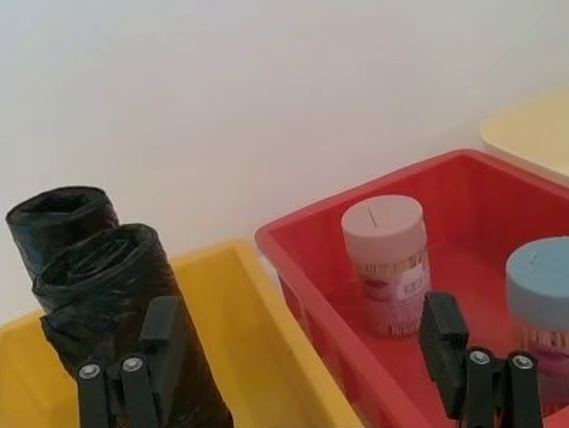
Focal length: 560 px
The spot at pixel column 211, row 44 has a depth from the camera of 43.0 cm.
The spot at pixel column 88, row 173 lies at roughly 42.3 cm from the camera.
The depth of the spot at pixel column 548, row 175 is 39.5 cm.
The depth of the spot at pixel column 443, row 109 is 53.7 cm.
Straight-line distance, the spot at pixel column 75, row 196 to the spot at pixel column 211, row 44: 19.4 cm.
The distance from the camera to the spot at pixel column 75, row 196 comes out to 28.3 cm.
